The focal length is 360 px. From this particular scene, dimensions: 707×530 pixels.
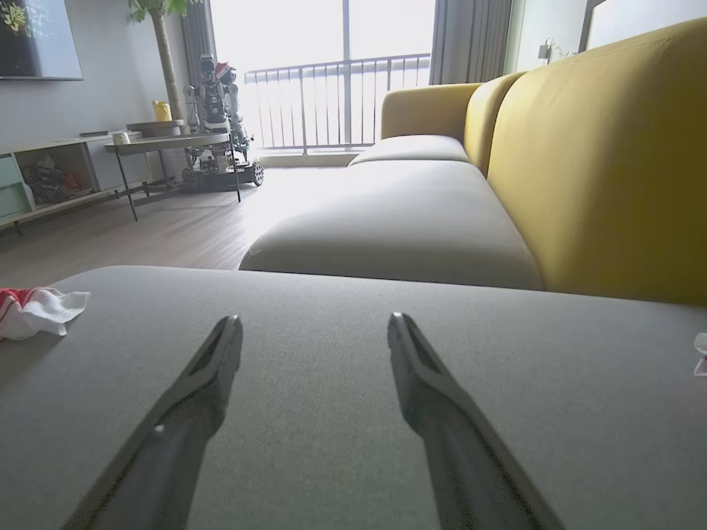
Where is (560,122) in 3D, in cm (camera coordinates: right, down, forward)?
(35.4, -24.5, 66.6)

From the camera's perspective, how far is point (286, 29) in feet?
10.708

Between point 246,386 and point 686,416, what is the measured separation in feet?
1.029

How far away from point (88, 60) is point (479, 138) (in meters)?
2.634

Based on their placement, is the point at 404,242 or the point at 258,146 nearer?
the point at 404,242

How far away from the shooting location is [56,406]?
26.5 cm

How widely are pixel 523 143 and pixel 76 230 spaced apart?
7.298 feet

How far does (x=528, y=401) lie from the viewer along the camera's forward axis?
0.912 ft

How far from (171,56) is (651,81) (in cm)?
343.0

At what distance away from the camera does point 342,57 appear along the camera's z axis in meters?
3.277

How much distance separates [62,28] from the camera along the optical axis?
2.064m

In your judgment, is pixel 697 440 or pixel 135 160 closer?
pixel 697 440

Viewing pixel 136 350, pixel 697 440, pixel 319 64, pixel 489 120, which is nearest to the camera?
pixel 697 440

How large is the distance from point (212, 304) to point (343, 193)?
642mm

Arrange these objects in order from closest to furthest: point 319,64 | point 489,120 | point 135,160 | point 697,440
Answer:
point 697,440
point 489,120
point 135,160
point 319,64

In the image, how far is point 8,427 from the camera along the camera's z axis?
0.246 m

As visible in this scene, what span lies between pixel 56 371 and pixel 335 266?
449 millimetres

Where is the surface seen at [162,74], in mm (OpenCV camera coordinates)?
(-1642, -1651, 2955)

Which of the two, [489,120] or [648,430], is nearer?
[648,430]

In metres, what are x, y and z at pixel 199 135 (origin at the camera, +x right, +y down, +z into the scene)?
(-1.002, -0.849, 2.291)

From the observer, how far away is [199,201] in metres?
2.424

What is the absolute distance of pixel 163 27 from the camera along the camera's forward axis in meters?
2.679

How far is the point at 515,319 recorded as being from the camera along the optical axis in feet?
1.256
